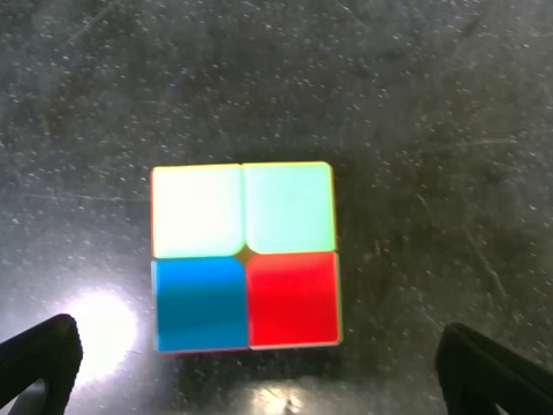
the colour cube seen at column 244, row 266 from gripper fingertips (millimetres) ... 18
